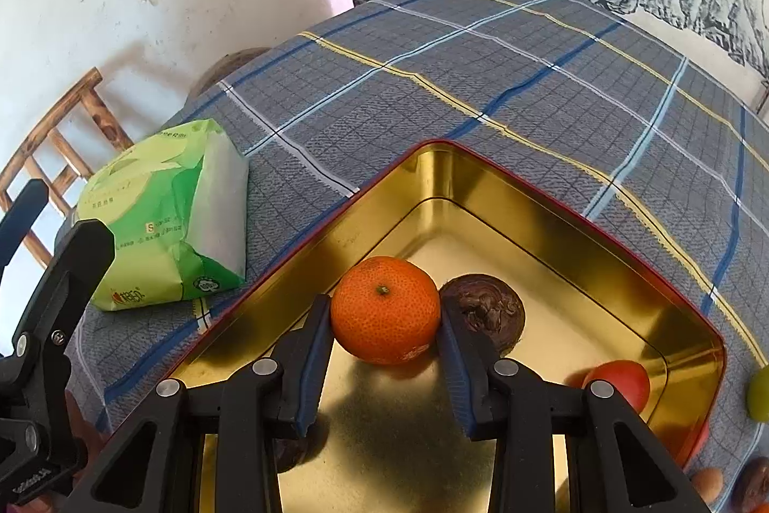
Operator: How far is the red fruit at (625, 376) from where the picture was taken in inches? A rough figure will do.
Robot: 4 inches
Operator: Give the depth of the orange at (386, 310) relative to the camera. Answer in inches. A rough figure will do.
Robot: 4 inches
